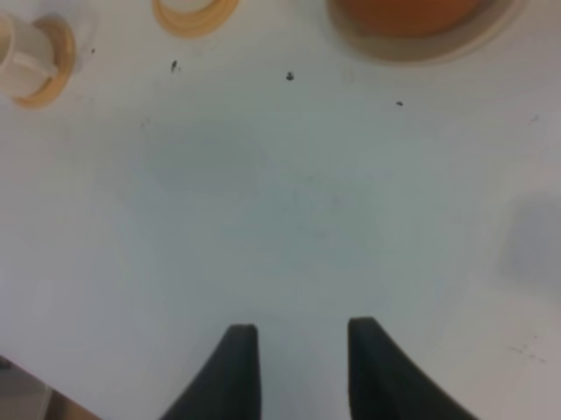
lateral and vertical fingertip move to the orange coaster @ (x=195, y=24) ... left by 6.1 centimetres, up by 5.5 centimetres
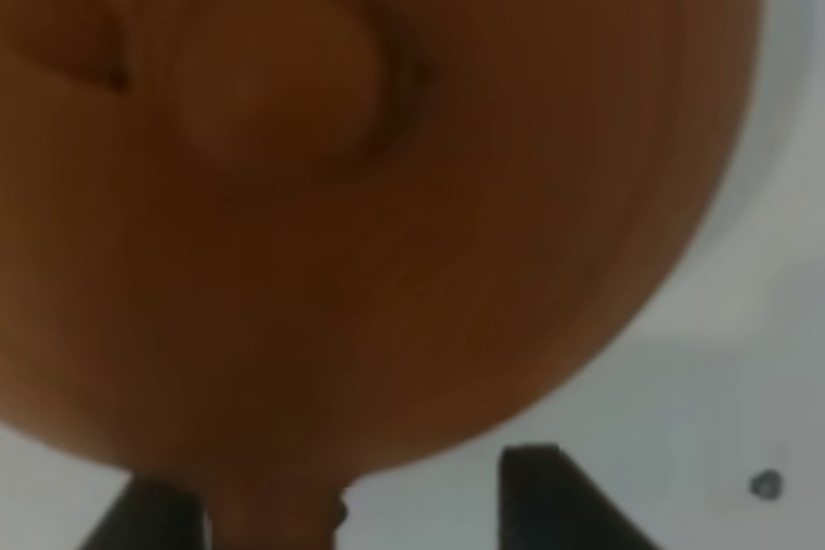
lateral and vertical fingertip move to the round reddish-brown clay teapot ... left by 1.6 centimetres, up by 4.6 centimetres
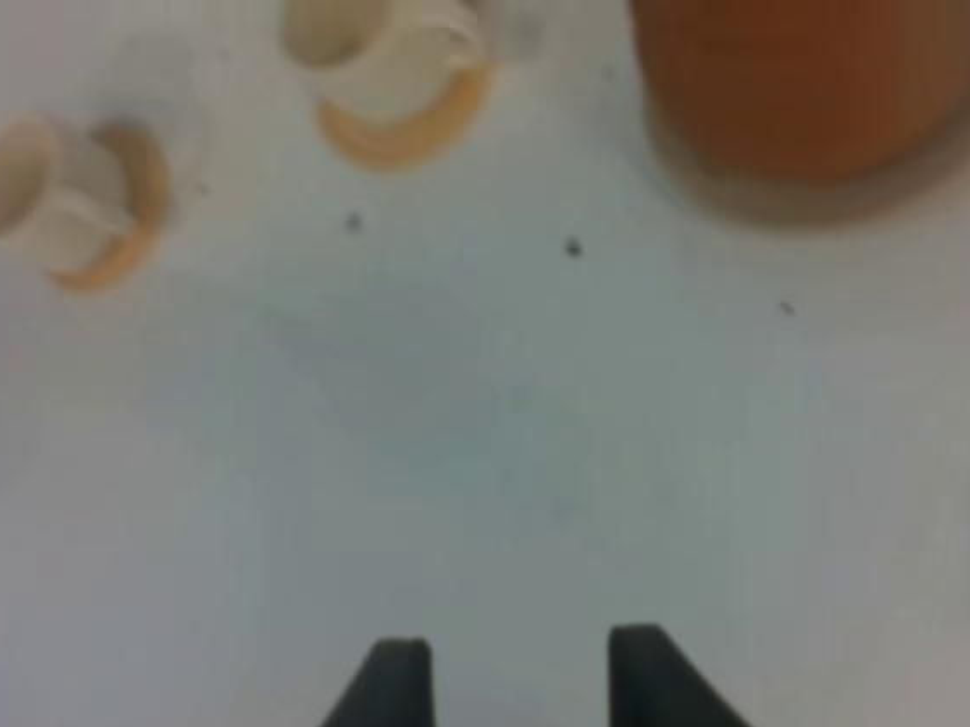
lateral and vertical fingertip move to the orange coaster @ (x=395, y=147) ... left by 3.2 centimetres, up by 2.1 centimetres
